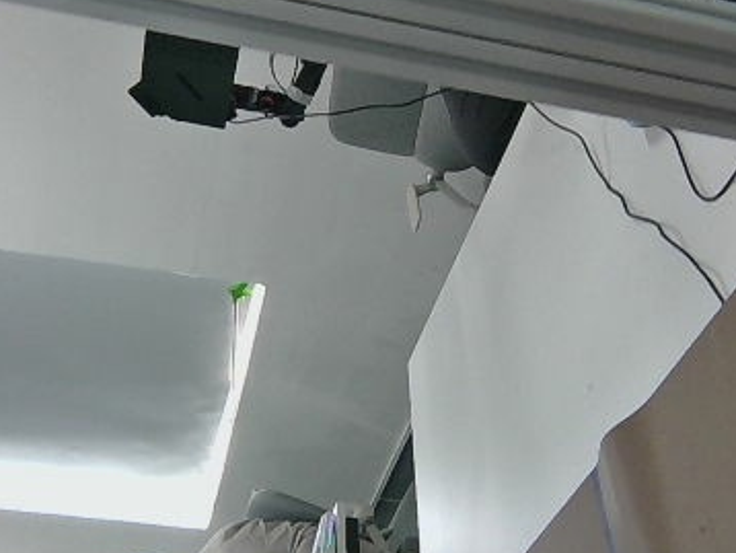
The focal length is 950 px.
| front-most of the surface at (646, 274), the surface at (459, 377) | The surface at (646, 274). |
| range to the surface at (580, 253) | 112.4 centimetres. |
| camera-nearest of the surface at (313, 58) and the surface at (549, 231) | The surface at (313, 58). |
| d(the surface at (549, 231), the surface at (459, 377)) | 36.3 centimetres. |
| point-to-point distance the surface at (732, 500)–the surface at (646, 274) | 39.5 centimetres. |
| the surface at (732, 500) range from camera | 60.6 centimetres. |
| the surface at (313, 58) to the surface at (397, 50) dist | 3.9 centimetres. |
